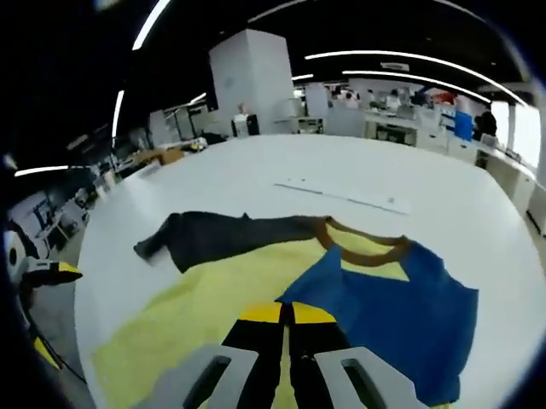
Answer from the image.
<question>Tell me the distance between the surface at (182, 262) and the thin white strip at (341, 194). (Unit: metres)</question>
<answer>Roughly 0.305 m in a straight line.</answer>
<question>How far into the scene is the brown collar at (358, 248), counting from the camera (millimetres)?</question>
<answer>214 mm or so.</answer>
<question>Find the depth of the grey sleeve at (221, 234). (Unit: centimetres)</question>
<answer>Depth: 27.8 cm.</answer>
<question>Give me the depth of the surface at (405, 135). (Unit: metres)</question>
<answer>Looks like 2.875 m.</answer>
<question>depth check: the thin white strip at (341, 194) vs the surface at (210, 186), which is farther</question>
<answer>It's the surface at (210, 186).</answer>
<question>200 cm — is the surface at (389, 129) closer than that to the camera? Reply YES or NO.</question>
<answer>NO</answer>
